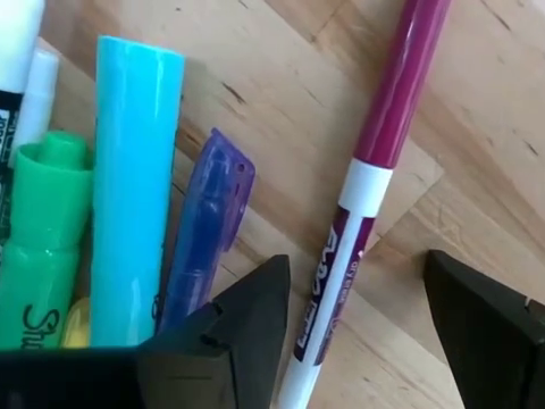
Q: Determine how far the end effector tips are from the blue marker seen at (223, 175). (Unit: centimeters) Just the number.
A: 4.9
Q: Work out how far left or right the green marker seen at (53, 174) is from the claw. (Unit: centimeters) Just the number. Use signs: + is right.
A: -6.9
